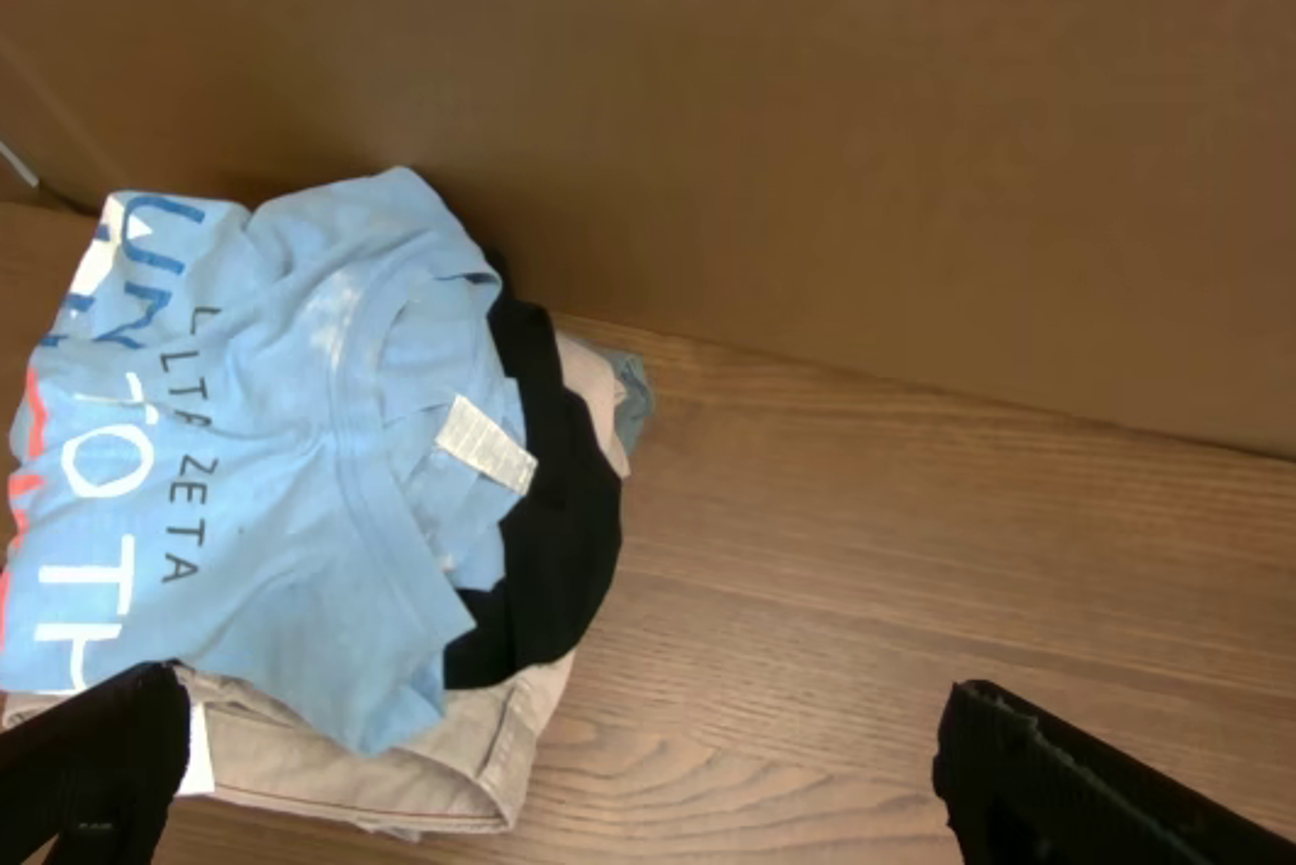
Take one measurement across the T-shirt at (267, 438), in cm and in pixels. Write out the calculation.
Physical span: about 22.4 cm
Edges: (227, 674), (311, 191)
Apparent span = sqrt((311 - 227)^2 + (674 - 191)^2) = 490 px
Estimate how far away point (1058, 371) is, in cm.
47.8
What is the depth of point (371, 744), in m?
0.327
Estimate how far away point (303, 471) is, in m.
0.324
